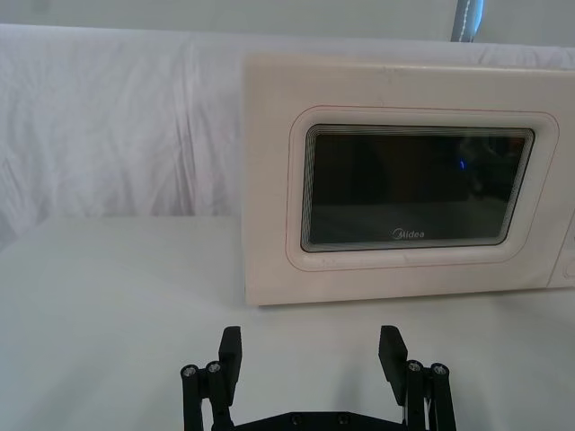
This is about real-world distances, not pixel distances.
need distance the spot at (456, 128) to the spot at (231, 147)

I get 17.0 inches.

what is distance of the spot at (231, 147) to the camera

Depth: 26.2 inches.

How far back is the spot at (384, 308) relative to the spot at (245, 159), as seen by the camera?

Something like 3.5 inches.

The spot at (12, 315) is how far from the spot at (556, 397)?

Looks like 20.3 inches.

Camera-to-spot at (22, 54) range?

The depth is 22.8 inches.

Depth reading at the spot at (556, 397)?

It's roughly 11.5 inches from the lens.

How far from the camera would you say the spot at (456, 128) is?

The depth is 13.0 inches.

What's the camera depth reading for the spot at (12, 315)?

Its depth is about 14.4 inches.

